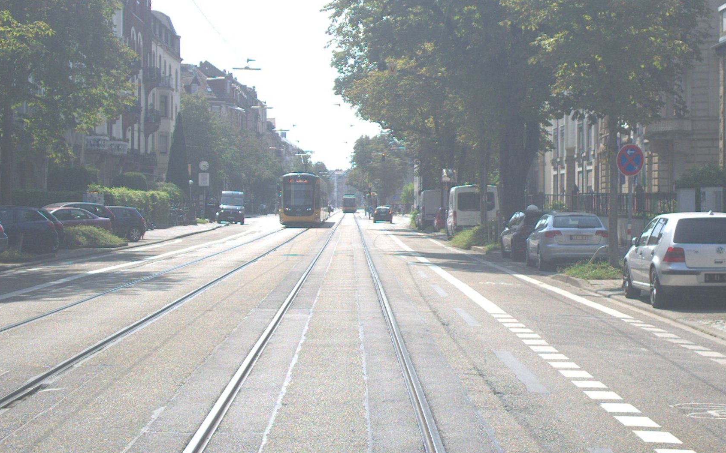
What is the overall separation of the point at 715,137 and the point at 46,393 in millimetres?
62124

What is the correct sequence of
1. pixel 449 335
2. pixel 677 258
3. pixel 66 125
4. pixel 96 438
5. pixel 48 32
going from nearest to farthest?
pixel 96 438, pixel 449 335, pixel 677 258, pixel 48 32, pixel 66 125

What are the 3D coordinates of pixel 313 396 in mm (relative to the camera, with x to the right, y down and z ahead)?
(-377, 1298, 11269)

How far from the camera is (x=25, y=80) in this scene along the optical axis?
147ft

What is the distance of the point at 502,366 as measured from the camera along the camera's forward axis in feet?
45.1

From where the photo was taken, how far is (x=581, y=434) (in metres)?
9.88

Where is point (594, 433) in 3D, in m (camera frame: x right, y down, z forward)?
(1.56, 1.39, 9.91)

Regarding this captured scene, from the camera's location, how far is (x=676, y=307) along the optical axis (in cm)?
2180

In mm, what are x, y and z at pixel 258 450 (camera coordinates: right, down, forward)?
(-621, 1324, 8763)

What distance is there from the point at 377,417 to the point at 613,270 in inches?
789

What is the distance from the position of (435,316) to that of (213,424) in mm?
9469

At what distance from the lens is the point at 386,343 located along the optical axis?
51.3ft

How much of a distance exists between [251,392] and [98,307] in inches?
366

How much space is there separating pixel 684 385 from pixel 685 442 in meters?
3.03

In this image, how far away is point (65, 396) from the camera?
1116 centimetres

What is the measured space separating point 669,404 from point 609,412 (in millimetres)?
753

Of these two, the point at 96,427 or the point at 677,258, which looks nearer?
the point at 96,427

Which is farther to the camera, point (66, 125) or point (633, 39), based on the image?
point (66, 125)

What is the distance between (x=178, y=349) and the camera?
1471cm

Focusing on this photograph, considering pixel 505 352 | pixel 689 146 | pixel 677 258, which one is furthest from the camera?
pixel 689 146

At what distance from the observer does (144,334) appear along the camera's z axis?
16.4 m

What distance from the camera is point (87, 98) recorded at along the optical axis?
51.4m

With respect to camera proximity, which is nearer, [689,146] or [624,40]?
[624,40]
